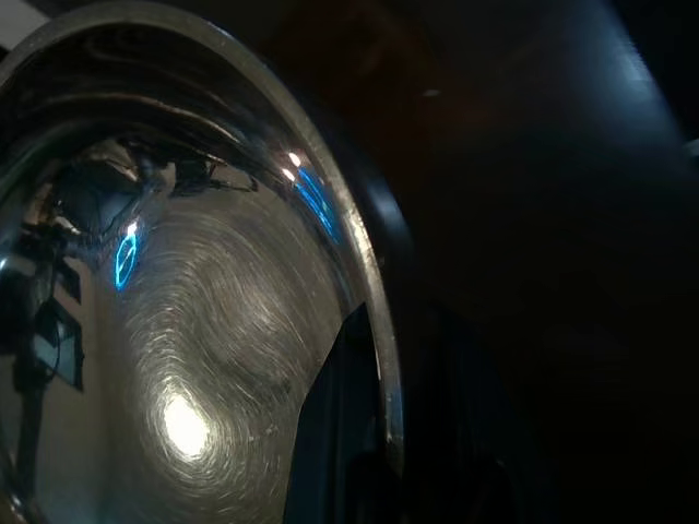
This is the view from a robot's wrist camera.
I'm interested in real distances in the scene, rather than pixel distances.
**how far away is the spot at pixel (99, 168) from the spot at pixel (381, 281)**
12.2 centimetres.

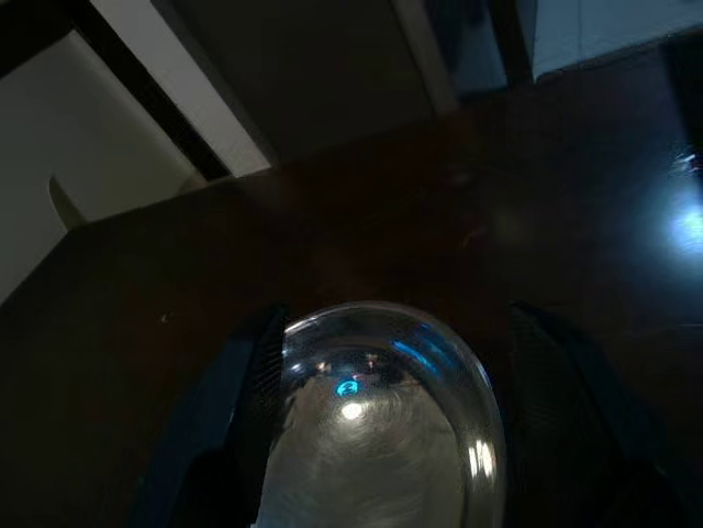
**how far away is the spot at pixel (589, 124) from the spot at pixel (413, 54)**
61.2 centimetres.

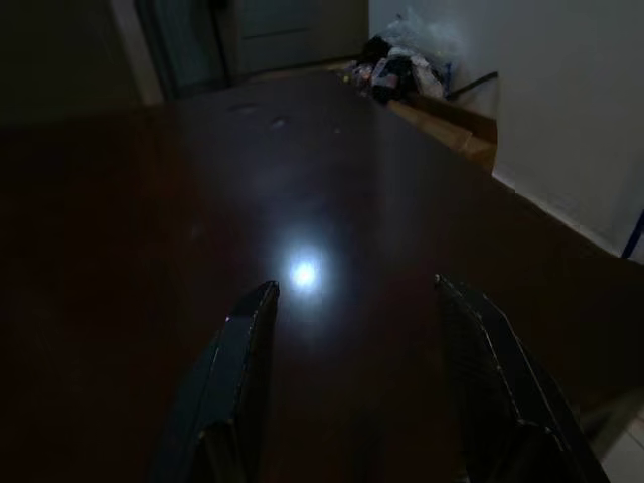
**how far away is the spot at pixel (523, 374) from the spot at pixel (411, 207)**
29.9 centimetres.

